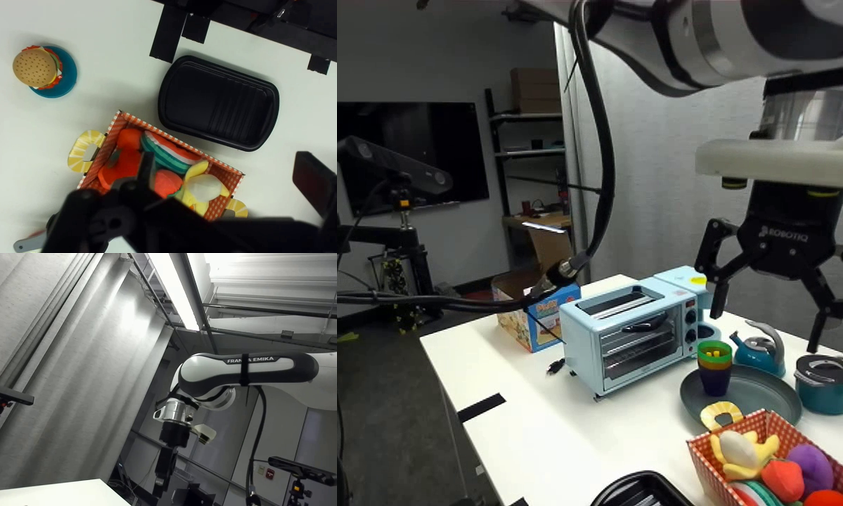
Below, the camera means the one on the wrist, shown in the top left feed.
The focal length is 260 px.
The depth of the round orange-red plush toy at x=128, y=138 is 49.3cm.
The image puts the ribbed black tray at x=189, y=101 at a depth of 55.0cm.
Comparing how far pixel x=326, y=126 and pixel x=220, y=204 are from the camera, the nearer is pixel x=220, y=204.
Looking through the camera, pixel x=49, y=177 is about 54.7cm away.
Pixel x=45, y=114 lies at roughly 52.8cm from the camera.
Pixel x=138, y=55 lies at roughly 52.9cm from the camera.
